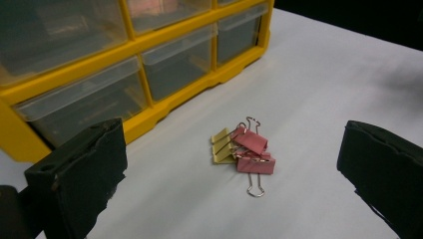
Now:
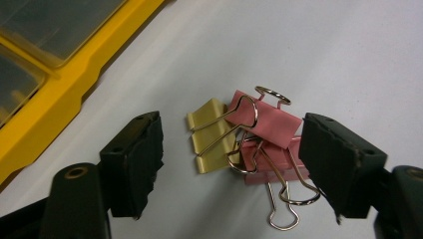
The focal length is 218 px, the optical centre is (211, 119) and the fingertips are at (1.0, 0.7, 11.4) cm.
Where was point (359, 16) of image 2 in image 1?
[307, 107]
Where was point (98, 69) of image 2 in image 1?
[169, 109]
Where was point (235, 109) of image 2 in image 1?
[236, 128]
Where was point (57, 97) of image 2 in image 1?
[149, 116]
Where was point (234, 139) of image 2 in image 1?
[234, 145]
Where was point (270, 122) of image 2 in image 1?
[252, 140]
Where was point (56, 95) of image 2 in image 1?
[149, 115]
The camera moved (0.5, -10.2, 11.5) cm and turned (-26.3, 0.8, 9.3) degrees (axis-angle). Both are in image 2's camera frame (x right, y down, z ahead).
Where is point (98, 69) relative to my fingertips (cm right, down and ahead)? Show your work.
In image 1: (169, 109)
Lens distortion: small
Corrected for the turn = (169, 109) rotated by (26.3, -0.8, -9.3) degrees = (150, 8)
Shift in y = 8 - 69 = -61 px
Pixels from centre = 8 - 119 = -111 px
Depth = (focal length * move down - pixels from centre * move ahead) / shift = (218 * (-10.2) - (-111) * 11.5) / (-61) = (-2223.6 - (-1276.5)) / (-61) = -947.1 / (-61) = 15.5 cm
Right of the camera = (x - centre x) * depth / focal length = (98 - 211) * 15.5 / 218 = -8.0 cm
Down from the camera = (y - centre y) * depth / focal length = (69 - 119) * 15.5 / 218 = -3.6 cm
Offset = (right, down, depth) - fingertips = (-8.0, -3.6, 15.5) - (1.0, 0.7, 11.4) = (-9.0, -4.3, 4.1) cm
Between the fingers? no
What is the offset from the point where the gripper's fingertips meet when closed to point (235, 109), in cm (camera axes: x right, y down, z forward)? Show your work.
In image 1: (236, 128)
Lens distortion: small
Corrected for the turn = (236, 128) rotated by (26.3, -0.8, -9.3) degrees = (228, 18)
Shift in y = 18 - 109 = -91 px
Pixels from centre = 18 - 119 = -101 px
Depth = (focal length * move down - pixels from centre * move ahead) / shift = (218 * (-10.2) - (-101) * 11.5) / (-91) = (-2223.6 - (-1161.5)) / (-91) = -1062.1 / (-91) = 11.7 cm
Right of the camera = (x - centre x) * depth / focal length = (235 - 211) * 11.7 / 218 = 1.3 cm
Down from the camera = (y - centre y) * depth / focal length = (109 - 119) * 11.7 / 218 = -0.5 cm
Offset = (right, down, depth) - fingertips = (1.3, -0.5, 11.7) - (1.0, 0.7, 11.4) = (0.3, -1.2, 0.3) cm
Between the fingers? maybe
